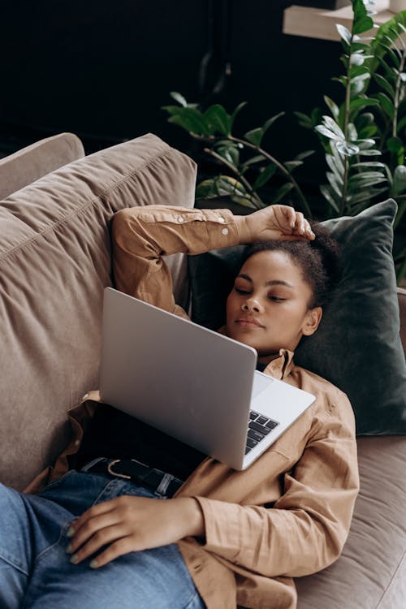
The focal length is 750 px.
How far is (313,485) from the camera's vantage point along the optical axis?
128cm

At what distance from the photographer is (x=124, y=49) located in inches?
132

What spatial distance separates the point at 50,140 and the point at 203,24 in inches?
66.4

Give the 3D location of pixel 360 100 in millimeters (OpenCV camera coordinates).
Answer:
(409, -529, 1953)

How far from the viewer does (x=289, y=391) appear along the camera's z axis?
137cm

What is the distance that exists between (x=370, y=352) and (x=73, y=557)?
731 millimetres

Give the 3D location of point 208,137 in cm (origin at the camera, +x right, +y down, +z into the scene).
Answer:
(2, -47, 214)

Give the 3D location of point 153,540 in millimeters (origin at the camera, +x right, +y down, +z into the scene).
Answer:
(-74, 350, 1120)

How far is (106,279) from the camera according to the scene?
1493mm

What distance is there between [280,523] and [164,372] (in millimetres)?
300

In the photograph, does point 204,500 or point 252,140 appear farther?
point 252,140

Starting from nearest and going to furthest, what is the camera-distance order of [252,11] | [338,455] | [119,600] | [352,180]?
[119,600] → [338,455] → [352,180] → [252,11]

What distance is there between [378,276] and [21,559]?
0.89m

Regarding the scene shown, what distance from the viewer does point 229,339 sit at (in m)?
1.07

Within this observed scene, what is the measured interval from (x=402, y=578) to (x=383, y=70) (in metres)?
1.93

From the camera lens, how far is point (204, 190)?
215cm

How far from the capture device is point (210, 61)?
10.1ft

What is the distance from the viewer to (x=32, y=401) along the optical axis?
4.28 ft

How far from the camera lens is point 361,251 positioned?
62.7 inches

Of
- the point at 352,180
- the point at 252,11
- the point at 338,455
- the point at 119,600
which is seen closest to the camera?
the point at 119,600

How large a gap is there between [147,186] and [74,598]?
0.87m

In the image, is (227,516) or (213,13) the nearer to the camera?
(227,516)
